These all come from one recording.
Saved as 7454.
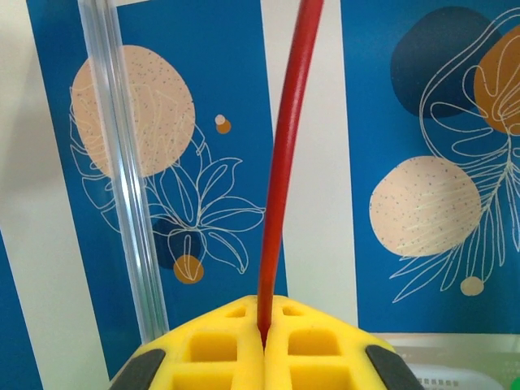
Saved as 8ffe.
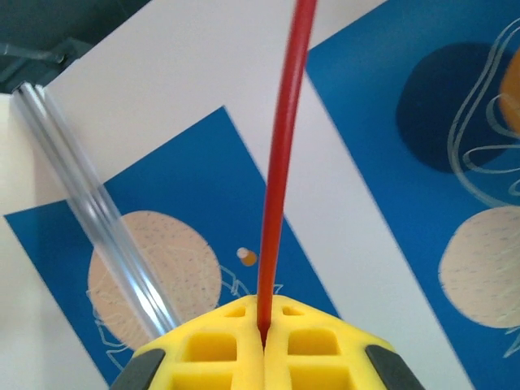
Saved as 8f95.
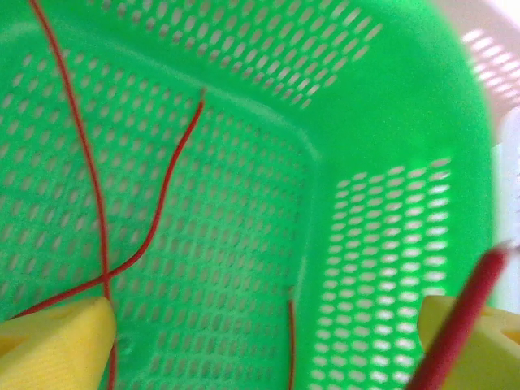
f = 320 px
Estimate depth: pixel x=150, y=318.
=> around 0.160 m
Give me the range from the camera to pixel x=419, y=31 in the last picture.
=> around 0.152 m
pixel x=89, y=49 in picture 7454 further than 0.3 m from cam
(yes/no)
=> yes
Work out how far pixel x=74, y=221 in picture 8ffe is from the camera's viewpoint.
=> around 0.499 m
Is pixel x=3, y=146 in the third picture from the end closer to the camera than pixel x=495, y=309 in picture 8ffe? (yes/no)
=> yes
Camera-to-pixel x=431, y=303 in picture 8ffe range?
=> around 0.456 m
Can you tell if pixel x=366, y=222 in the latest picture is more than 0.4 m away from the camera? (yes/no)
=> no
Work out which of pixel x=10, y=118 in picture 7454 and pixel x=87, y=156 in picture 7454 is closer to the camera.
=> pixel x=10, y=118 in picture 7454
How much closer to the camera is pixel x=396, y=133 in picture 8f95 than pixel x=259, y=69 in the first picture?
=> 0.340 m
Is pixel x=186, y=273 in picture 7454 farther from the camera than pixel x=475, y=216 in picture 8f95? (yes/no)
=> yes
